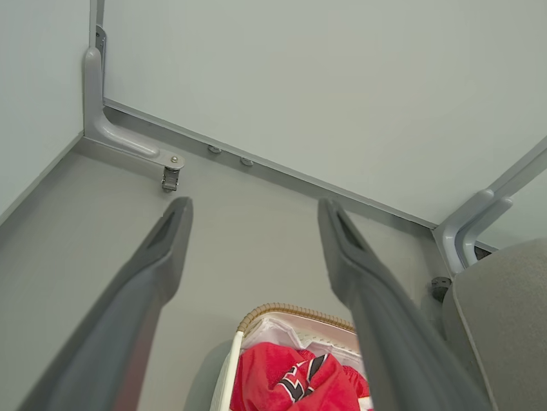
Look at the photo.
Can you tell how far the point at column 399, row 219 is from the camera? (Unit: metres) Its depth is about 1.024 metres.
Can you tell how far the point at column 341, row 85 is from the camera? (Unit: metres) Its depth is about 0.694 metres.
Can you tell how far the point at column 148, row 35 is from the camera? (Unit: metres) Its depth is about 0.646 metres.
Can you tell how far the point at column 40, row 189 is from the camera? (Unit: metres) Its depth is about 0.601 metres.
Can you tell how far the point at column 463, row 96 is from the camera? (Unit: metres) Its depth is about 0.692 metres.
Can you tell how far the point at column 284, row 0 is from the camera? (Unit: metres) Its depth is about 0.593 metres.
